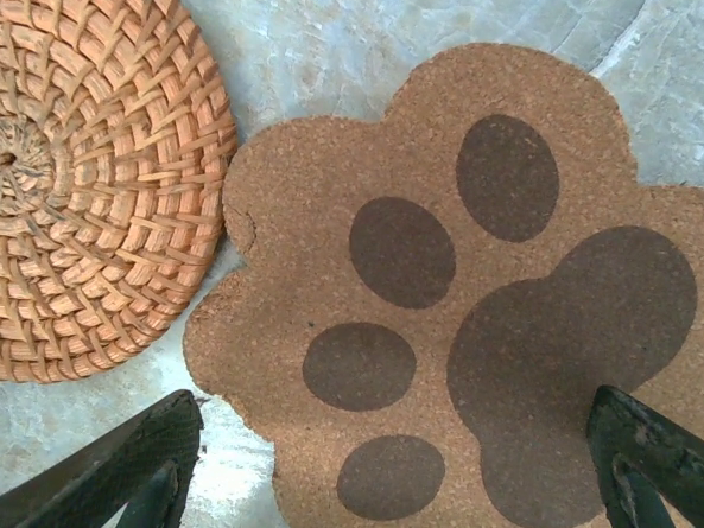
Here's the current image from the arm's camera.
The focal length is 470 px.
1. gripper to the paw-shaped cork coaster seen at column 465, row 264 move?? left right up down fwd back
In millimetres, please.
15 millimeters to the right, 27 millimeters up, 15 millimeters forward.
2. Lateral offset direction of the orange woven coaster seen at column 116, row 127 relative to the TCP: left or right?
Left.
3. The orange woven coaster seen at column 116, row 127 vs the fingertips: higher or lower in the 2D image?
Higher.
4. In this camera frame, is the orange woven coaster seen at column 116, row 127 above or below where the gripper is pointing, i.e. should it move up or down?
Up.
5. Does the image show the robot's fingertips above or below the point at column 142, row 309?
Below.
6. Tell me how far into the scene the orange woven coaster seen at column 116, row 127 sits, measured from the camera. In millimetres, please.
99 millimeters.
